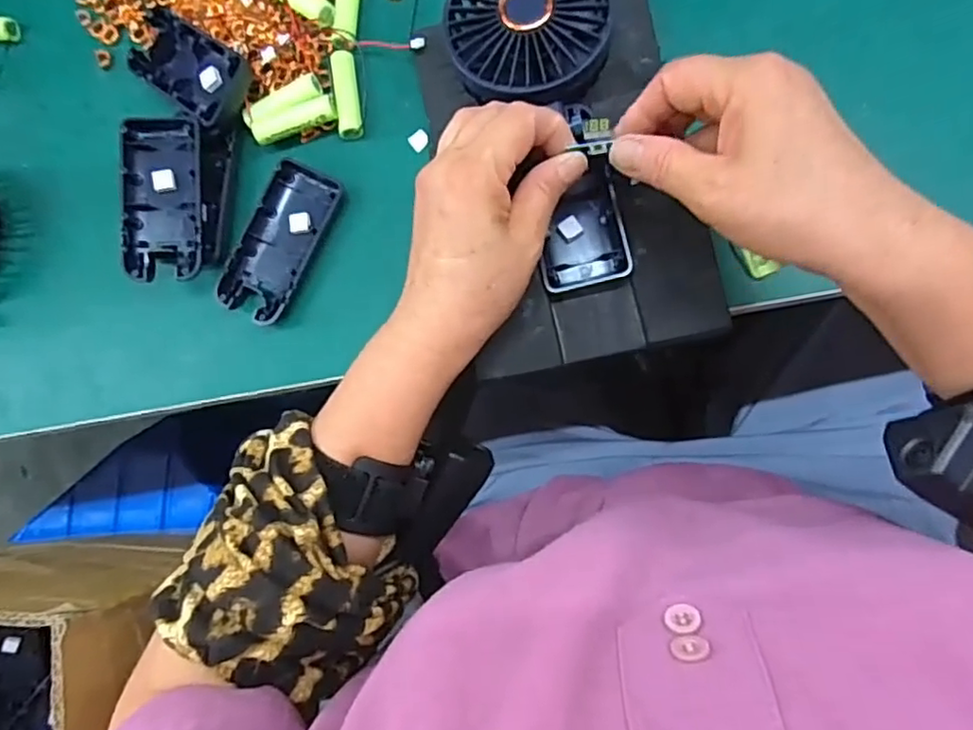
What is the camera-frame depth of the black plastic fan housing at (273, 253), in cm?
37.0
